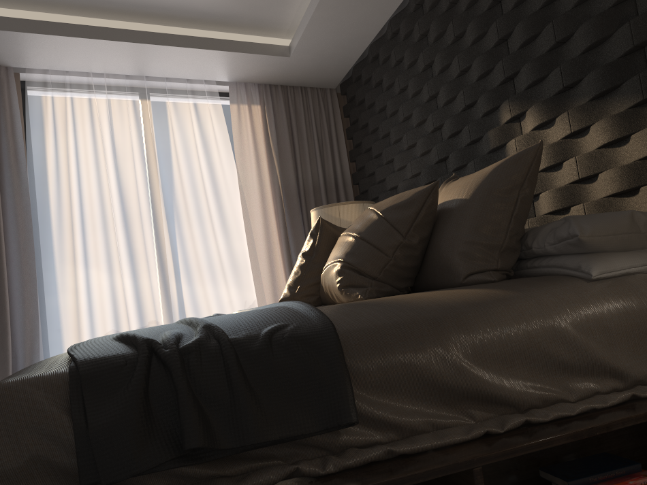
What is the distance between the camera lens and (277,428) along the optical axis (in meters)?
1.28

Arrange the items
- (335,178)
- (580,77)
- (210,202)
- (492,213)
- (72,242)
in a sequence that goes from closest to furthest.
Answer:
(492,213) → (580,77) → (72,242) → (210,202) → (335,178)

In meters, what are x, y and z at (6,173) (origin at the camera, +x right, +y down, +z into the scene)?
(-2.07, -0.45, 4.16)

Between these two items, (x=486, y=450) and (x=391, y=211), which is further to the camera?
(x=391, y=211)

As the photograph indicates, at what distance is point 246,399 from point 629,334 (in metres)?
1.07

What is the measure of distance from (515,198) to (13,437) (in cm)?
159

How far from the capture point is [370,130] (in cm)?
461

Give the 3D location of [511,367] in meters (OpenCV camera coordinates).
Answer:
(0.48, 0.32, 1.50)

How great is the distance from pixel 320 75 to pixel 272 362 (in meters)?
4.00

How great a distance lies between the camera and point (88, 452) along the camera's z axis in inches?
47.2

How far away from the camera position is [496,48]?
294 centimetres

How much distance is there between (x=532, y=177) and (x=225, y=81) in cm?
351

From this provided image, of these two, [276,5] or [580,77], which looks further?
[276,5]

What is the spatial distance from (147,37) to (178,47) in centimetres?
20

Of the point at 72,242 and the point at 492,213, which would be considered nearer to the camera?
the point at 492,213

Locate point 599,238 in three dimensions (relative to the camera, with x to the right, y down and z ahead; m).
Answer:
(0.85, -0.01, 1.78)

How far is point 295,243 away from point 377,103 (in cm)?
132

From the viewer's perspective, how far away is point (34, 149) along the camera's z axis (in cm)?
430

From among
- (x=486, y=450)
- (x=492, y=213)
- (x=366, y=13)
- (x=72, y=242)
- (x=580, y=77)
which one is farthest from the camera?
(x=72, y=242)

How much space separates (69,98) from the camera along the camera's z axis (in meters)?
4.49

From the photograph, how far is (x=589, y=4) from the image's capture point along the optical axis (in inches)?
90.7

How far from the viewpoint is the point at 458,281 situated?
6.56ft

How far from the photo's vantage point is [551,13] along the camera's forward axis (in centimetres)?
253
